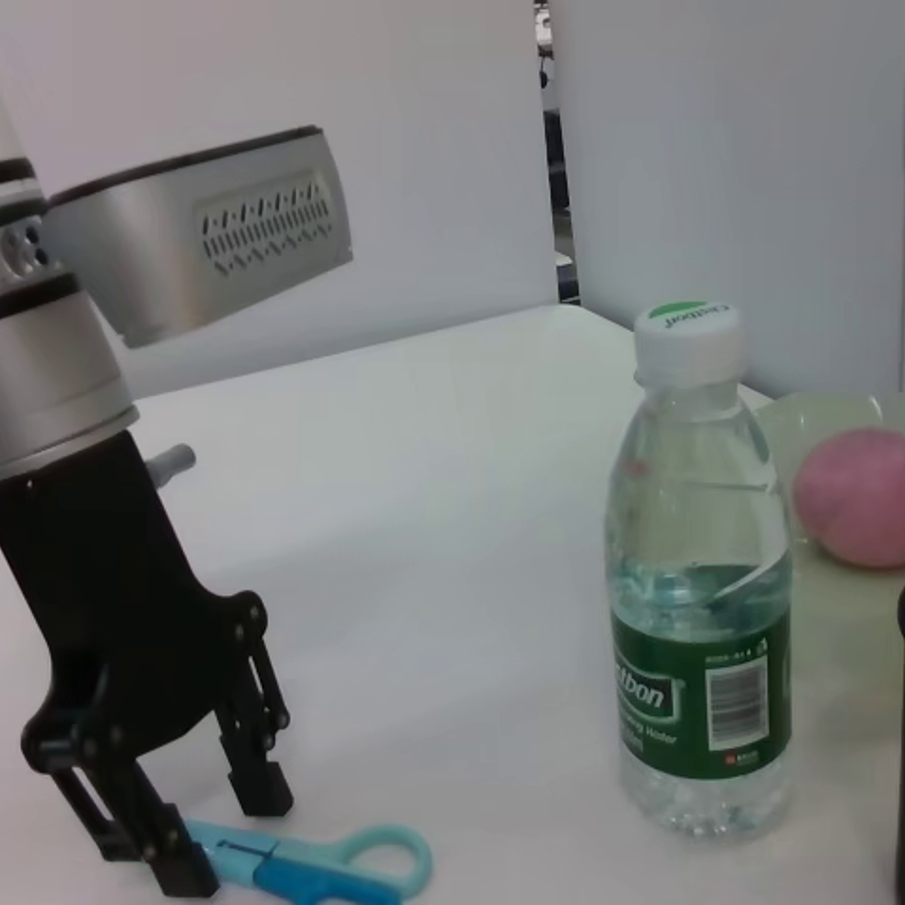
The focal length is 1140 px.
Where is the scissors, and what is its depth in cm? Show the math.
Location: (302, 872)
Endpoints: (212, 861), (433, 867)
Size in pixels = sqrt((433 - 212)^2 + (867 - 861)^2) = 221 px
Actual size ≈ 7.6 cm
Depth = focal length * actual size / size in pixels = 1140 * 7.6 / 221 = 39.2 cm
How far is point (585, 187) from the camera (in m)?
0.913
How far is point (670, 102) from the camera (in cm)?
76.7
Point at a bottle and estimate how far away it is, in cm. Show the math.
Location: (696, 510)
Endpoints: (607, 573), (788, 565)
Size in pixels = sqrt((788 - 607)^2 + (573 - 565)^2) = 181 px
Actual size ≈ 5.6 cm
Depth = focal length * actual size / size in pixels = 1140 * 5.6 / 181 = 35.3 cm
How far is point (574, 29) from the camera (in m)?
0.858
